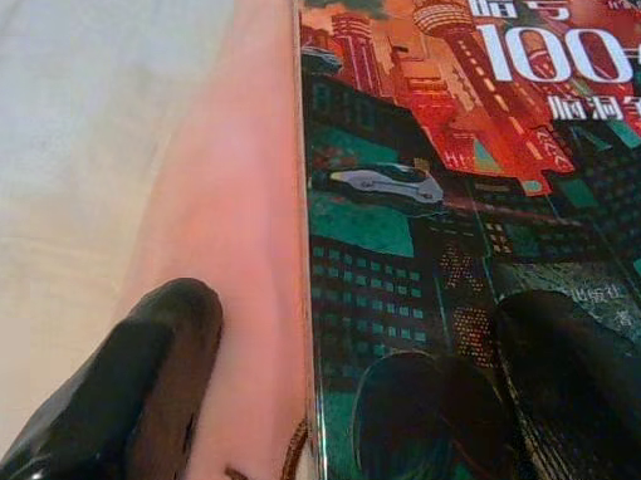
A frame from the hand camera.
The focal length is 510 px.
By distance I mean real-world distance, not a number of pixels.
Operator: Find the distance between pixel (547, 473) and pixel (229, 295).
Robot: 6.8 cm
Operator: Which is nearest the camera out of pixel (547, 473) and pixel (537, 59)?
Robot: pixel (547, 473)
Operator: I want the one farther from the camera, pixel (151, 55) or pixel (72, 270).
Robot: pixel (151, 55)
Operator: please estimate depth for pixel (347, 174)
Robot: 11.9 cm
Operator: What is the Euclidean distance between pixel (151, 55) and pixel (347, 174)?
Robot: 29.5 cm
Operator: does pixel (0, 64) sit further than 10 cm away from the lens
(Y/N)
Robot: Y
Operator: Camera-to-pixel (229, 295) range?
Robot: 11.1 cm
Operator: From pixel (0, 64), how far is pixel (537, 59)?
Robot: 31.6 cm
